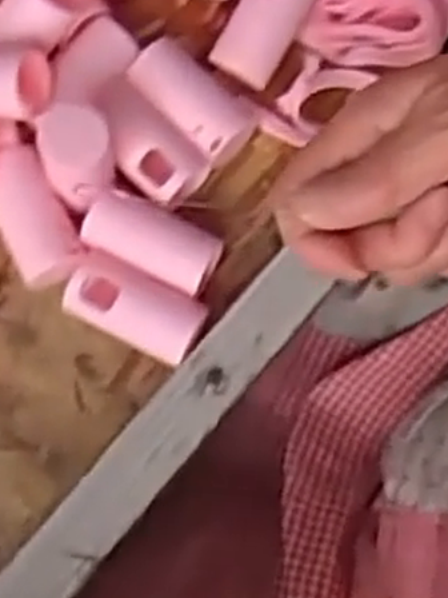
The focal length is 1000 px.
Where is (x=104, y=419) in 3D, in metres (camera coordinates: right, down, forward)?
(-0.056, 0.057, 0.472)

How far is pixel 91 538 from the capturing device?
43.4cm

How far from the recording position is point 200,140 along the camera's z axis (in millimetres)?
473

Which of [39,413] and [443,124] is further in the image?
[39,413]

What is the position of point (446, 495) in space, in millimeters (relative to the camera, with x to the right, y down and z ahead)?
(98, 86, 445)

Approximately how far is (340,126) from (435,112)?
0.118 ft

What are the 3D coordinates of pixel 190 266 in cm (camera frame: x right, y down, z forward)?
(-1.6, -1.5, 46.4)

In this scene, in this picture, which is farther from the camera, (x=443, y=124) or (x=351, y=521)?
(x=351, y=521)

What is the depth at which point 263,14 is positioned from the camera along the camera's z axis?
481 millimetres

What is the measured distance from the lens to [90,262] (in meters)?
0.460

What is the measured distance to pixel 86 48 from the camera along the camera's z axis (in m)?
0.478

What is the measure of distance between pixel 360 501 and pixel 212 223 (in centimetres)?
16.0

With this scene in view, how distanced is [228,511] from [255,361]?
122 mm

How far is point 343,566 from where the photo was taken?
47.7 centimetres

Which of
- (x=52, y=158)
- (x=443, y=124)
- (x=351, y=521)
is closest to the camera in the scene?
(x=443, y=124)

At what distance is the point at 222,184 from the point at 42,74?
10.4cm

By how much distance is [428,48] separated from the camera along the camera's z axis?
1.597 feet

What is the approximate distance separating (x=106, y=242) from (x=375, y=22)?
177mm

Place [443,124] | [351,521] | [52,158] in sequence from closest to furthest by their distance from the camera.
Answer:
[443,124], [52,158], [351,521]

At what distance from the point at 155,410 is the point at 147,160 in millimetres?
115

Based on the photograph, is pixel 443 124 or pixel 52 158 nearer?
pixel 443 124

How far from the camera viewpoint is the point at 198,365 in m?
0.453

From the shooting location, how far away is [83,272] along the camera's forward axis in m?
0.451
